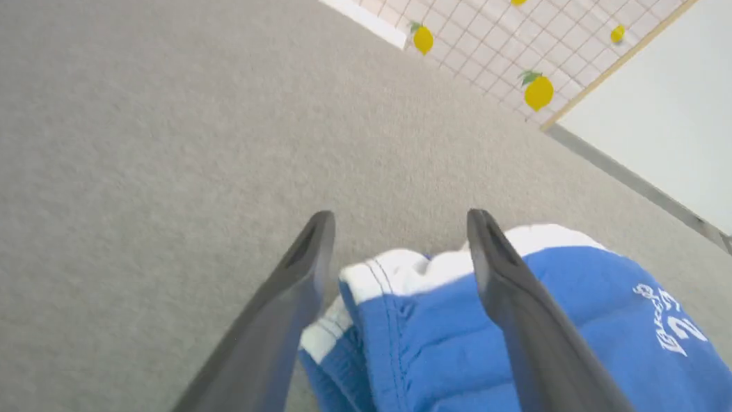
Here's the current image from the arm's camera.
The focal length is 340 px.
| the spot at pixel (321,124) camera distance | 9.7 inches |
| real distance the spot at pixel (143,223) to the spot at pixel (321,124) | 5.0 inches |
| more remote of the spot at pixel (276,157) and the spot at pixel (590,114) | the spot at pixel (590,114) |
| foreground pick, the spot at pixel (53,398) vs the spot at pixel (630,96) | the spot at pixel (53,398) |
